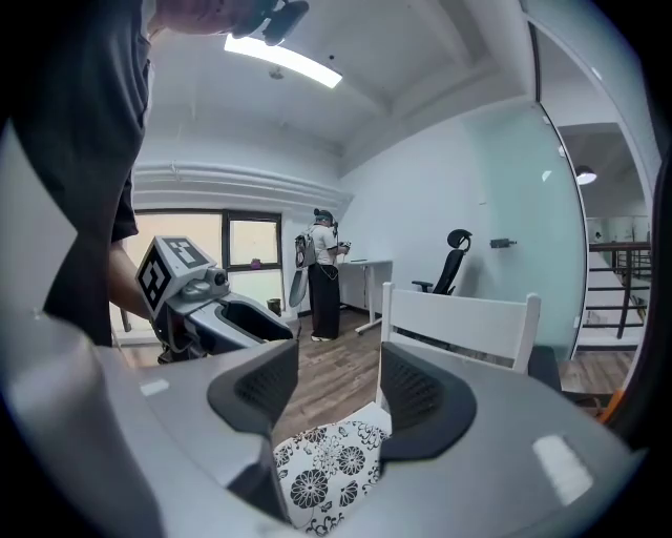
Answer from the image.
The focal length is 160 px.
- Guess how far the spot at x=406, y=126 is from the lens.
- 62.8 inches
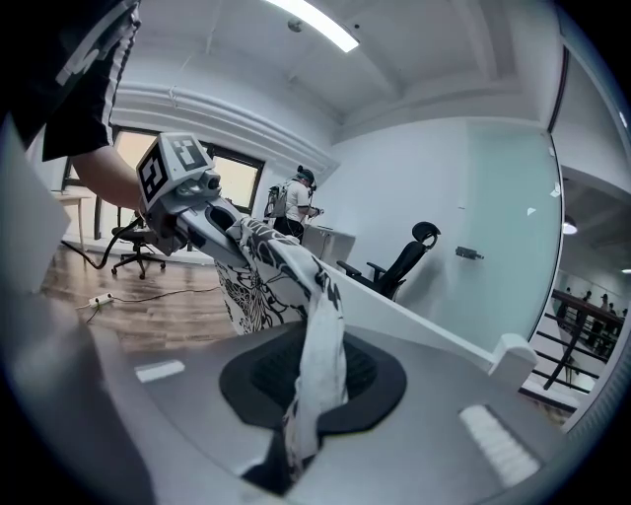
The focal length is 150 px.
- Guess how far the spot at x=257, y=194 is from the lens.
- 86.7 inches
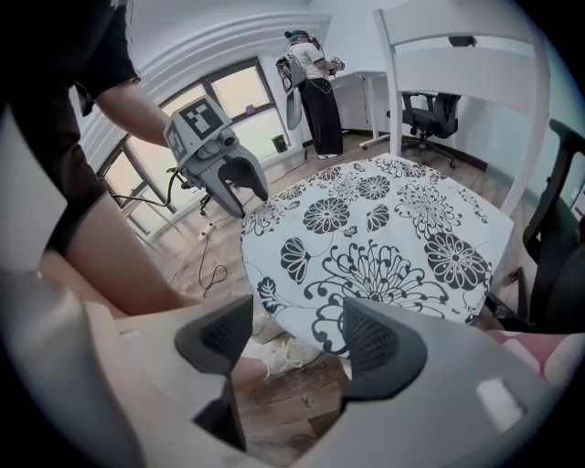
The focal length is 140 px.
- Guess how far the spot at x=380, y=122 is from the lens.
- 55.5 inches
